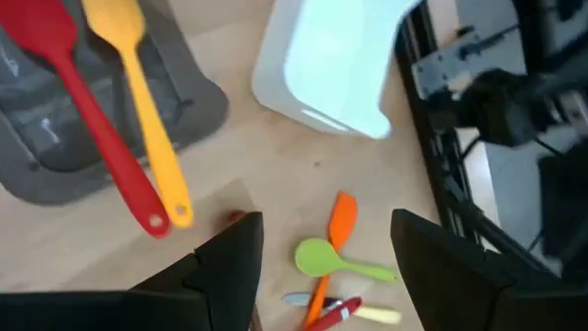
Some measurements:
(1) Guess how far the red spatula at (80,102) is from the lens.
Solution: approximately 203 millimetres
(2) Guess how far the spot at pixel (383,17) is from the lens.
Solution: approximately 364 millimetres
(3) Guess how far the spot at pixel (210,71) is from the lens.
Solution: approximately 311 millimetres
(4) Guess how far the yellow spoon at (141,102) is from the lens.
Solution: approximately 214 millimetres
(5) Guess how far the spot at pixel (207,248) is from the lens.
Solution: approximately 77 millimetres
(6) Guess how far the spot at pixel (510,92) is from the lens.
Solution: approximately 370 millimetres
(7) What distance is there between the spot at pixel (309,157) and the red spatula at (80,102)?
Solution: approximately 238 millimetres
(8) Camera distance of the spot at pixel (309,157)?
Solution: approximately 380 millimetres
